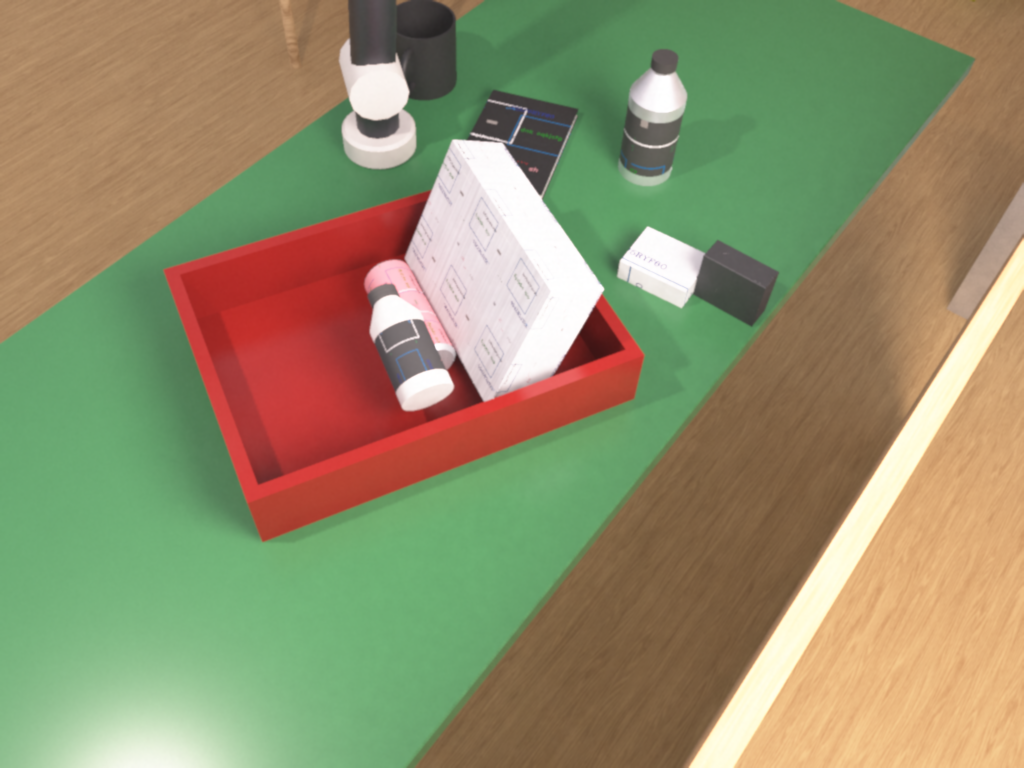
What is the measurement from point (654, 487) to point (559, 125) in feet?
2.83

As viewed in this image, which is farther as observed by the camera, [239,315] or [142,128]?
[142,128]

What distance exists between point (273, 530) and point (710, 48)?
3.043ft

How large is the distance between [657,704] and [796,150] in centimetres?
93.8

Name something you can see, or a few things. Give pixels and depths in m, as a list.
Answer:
- book (527, 133): 1.240 m
- bottle (653, 122): 1.130 m

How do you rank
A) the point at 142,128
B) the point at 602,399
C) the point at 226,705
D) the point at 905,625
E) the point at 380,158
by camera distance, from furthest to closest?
the point at 142,128 → the point at 905,625 → the point at 380,158 → the point at 602,399 → the point at 226,705

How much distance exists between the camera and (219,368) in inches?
40.09

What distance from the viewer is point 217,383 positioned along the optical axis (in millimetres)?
919

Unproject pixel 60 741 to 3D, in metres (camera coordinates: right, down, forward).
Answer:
(-0.370, 0.293, 0.795)

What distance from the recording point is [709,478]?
191.1 centimetres

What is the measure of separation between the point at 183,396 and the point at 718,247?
1.933 ft

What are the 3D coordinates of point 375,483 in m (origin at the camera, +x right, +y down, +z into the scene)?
(-0.129, 0.094, 0.915)

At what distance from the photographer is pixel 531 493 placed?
94.6cm

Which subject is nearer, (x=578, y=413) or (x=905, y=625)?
(x=578, y=413)

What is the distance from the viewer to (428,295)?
1.05 meters

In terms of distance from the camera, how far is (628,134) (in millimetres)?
1166

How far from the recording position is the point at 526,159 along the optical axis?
1211 mm

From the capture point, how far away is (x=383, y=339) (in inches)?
36.77
